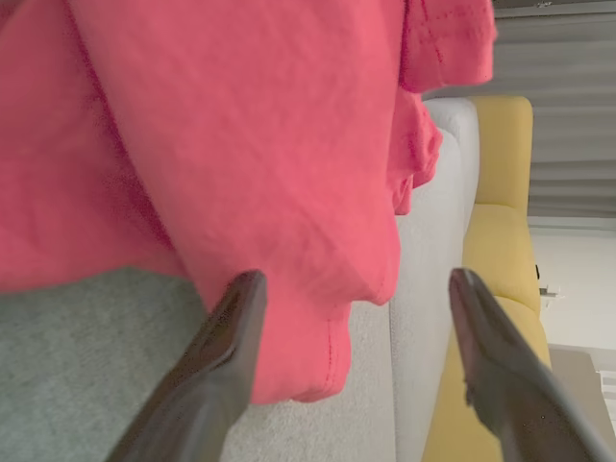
Of the surface at 87,434 and the surface at 413,31, the lower depth value goes to the surface at 87,434.
The surface at 42,296 appears at a camera distance of 9.6 centimeters.
The distance between the lens and the surface at 431,362 is 84.9 centimeters.
From the lens, the surface at 54,310 is about 9.8 centimeters away.
